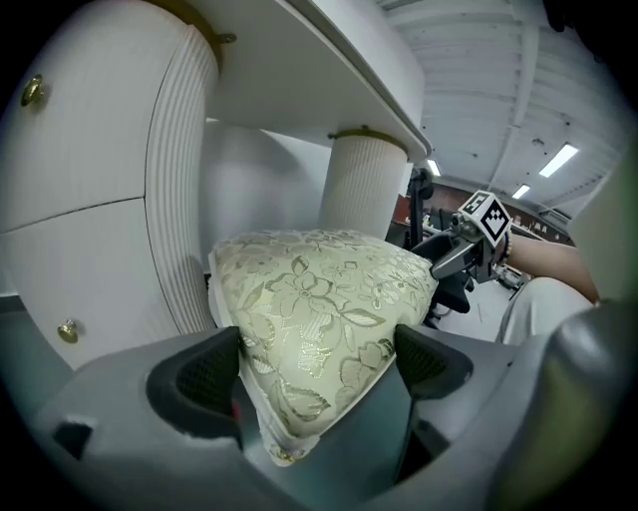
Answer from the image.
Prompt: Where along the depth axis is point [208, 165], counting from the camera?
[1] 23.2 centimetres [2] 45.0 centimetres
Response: 2

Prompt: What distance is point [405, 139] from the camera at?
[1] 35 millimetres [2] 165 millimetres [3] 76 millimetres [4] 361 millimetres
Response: 4

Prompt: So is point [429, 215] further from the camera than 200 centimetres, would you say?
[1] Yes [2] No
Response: 1

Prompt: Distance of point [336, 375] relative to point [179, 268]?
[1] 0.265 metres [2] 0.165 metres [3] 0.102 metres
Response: 1

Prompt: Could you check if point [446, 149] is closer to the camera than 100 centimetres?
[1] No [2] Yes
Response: 1

